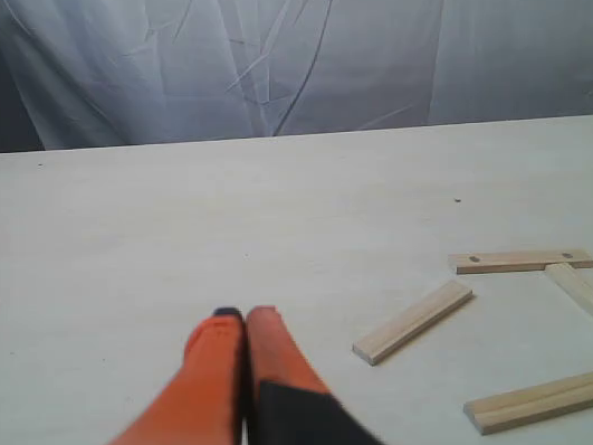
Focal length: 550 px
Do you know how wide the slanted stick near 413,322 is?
Approx. 19 mm.

